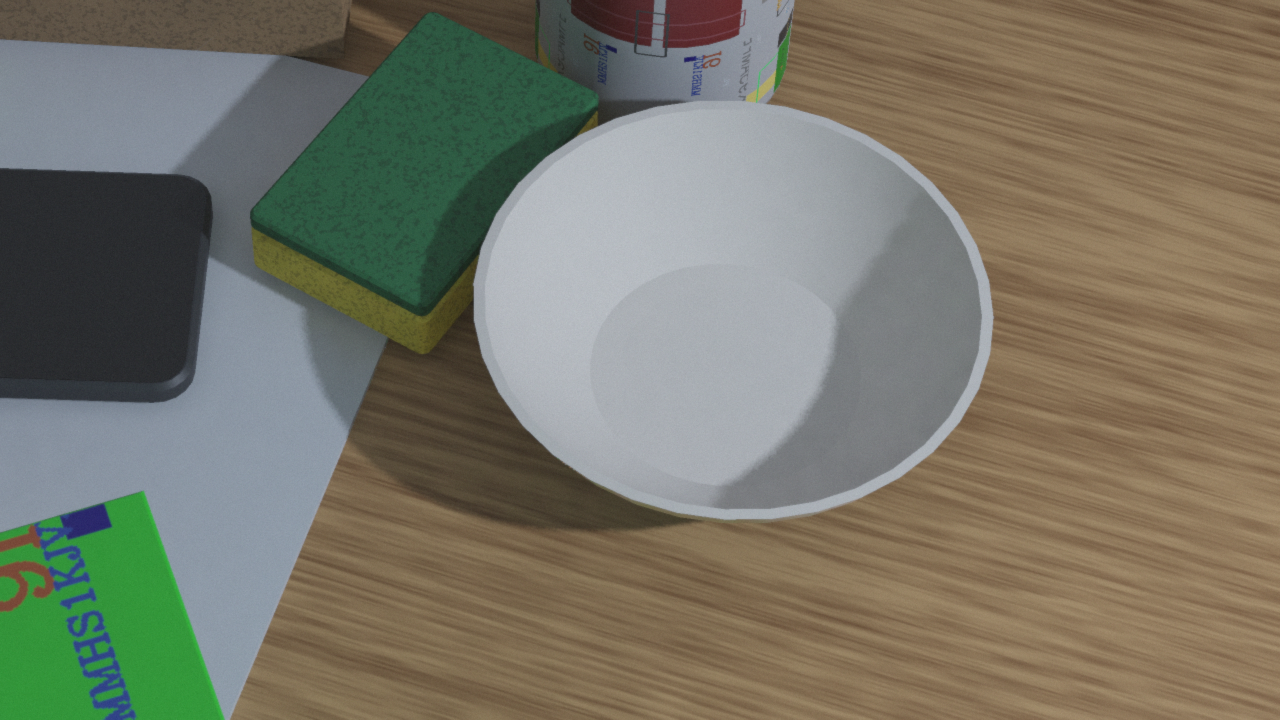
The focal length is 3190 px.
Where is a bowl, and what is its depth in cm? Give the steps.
Position in the image: (733, 311)
Endpoints: (474, 311), (992, 311)
Size in the image = 992 - 474 = 518 px
True size: about 13.6 cm
Depth = focal length * true size / size in the image = 3190 * 13.6 / 518 = 83.8 cm
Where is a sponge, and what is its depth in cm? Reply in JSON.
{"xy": [415, 179], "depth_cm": 87.1}
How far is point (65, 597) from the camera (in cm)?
61.1
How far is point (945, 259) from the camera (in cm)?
85.8
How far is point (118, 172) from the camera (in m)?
0.890
